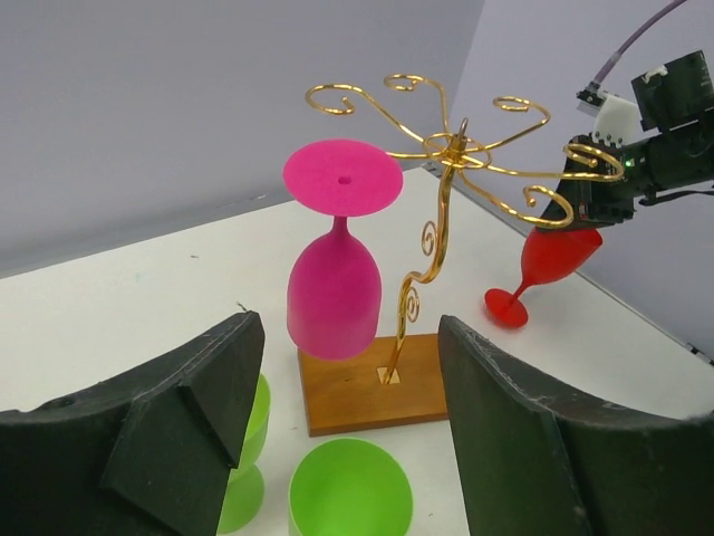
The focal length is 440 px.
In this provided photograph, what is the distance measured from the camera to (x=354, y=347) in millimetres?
376

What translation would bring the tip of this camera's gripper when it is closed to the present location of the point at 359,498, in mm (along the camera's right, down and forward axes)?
(3, 161, 191)

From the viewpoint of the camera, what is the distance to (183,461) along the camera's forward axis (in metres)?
0.087

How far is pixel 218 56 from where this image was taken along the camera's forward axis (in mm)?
619

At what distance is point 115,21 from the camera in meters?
0.518

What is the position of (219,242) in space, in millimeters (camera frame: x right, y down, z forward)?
(-233, -48, 712)

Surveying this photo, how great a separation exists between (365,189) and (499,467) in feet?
0.697

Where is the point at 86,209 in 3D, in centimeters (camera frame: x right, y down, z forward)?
(-40.9, -9.3, 64.2)

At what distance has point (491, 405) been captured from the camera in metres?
0.086

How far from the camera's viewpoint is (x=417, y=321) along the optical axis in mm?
652

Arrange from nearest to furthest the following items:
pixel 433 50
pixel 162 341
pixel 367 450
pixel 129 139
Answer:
pixel 367 450
pixel 162 341
pixel 129 139
pixel 433 50

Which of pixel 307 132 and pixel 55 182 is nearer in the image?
pixel 55 182

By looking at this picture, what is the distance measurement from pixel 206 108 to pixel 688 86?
598 mm

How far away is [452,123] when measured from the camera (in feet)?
3.367

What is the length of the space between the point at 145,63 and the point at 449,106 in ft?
2.161

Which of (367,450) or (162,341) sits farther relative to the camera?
(162,341)

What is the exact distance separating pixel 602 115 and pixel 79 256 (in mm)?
729

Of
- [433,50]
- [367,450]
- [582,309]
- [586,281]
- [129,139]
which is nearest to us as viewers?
[367,450]

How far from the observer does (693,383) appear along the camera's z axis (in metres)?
0.650

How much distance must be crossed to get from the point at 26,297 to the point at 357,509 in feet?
1.699

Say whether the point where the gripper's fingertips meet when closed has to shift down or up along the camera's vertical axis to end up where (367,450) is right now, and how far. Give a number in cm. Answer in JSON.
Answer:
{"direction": "down", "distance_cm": 11.4}

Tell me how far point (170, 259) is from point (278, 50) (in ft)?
1.185

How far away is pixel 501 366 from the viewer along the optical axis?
0.311 ft

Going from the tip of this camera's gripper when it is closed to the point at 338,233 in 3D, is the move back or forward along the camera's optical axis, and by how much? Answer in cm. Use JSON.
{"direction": "forward", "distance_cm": 17.4}

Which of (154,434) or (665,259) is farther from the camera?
(665,259)

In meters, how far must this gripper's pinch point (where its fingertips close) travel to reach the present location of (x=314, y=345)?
0.224

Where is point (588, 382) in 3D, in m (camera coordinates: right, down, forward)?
(0.323, 0.157, 0.616)
